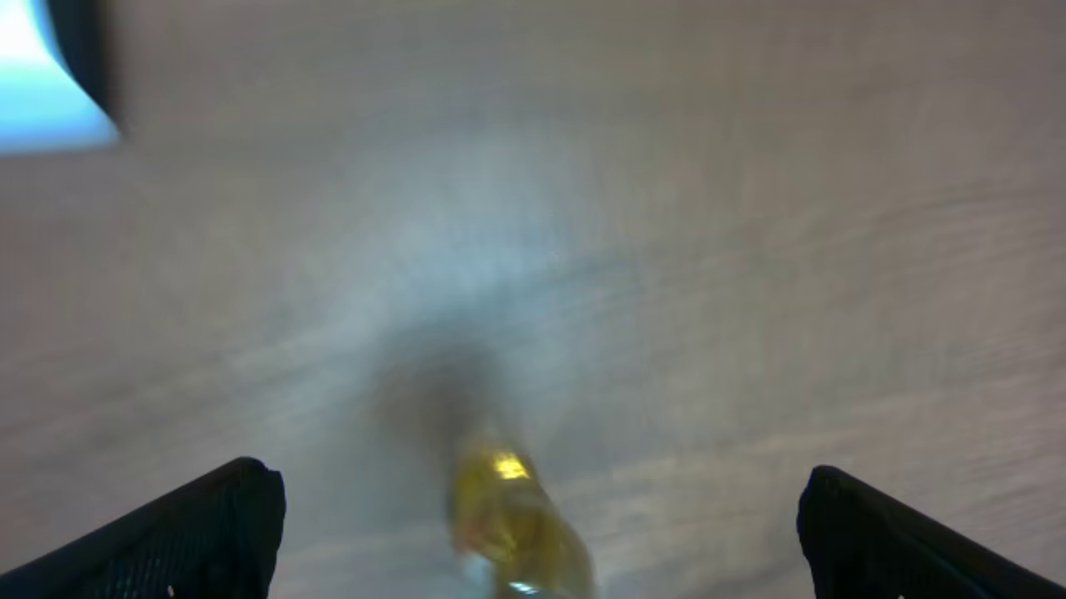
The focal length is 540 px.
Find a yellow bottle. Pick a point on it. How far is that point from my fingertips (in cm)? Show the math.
Where the fingertips would meet: pixel (529, 491), depth ≈ 9.5 cm
Yellow bottle: pixel (523, 556), depth ≈ 28.5 cm
Forward = object depth - fingertip depth = 28.5 - 9.5 = 19.0 cm
Right of the fingertips ≈ -0.5 cm
Down from the fingertips ≈ 10.2 cm
Straight-line distance = √(forward² + right² + down²) = √(19.0² + (-0.5)² + 10.2²) = 21.6 cm
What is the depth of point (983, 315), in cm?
34.2
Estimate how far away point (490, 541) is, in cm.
28.4
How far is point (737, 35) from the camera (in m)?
0.333
